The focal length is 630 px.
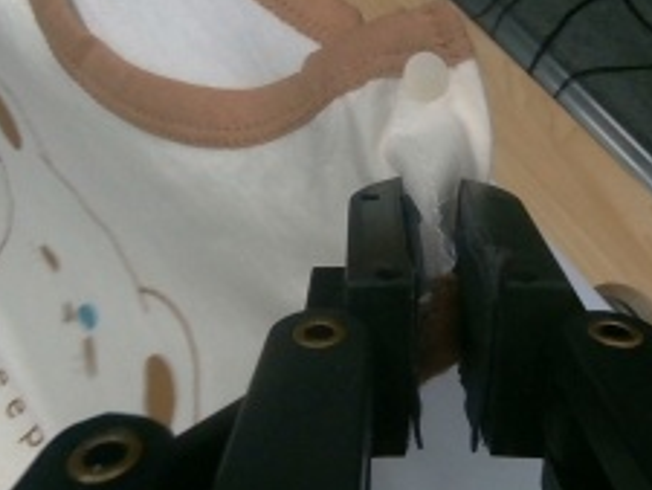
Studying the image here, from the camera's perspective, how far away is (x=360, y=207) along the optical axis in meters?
0.094

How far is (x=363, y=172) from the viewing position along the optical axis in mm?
113

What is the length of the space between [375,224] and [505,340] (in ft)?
0.080

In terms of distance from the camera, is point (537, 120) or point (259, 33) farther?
point (537, 120)

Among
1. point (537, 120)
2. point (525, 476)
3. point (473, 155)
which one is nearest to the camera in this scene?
point (473, 155)

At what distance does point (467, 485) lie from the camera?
10.78 inches

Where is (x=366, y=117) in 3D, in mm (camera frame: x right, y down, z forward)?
(7, -22, 108)

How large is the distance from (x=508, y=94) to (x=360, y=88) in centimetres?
33.4

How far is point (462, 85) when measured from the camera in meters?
0.101

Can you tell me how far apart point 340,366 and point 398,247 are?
0.87 inches

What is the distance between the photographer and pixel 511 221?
0.088 metres

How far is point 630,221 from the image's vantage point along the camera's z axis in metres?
0.374

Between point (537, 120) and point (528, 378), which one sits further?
point (537, 120)

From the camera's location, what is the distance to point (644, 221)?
1.231ft

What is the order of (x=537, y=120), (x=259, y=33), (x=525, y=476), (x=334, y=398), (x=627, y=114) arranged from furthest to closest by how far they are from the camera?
(x=627, y=114) → (x=537, y=120) → (x=525, y=476) → (x=259, y=33) → (x=334, y=398)

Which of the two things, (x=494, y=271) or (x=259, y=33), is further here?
(x=259, y=33)

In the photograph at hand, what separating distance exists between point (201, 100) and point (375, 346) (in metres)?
0.073

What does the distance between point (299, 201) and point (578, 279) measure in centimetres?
25.1

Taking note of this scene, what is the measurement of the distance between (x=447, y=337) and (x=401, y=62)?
45 millimetres

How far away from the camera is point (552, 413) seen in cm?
7.4

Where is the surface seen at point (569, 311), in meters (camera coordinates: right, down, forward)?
(0.029, 0.008, 0.074)

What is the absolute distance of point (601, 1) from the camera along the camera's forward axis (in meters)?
1.391

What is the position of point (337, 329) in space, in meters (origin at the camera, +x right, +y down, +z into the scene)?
(0.001, 0.010, 0.073)
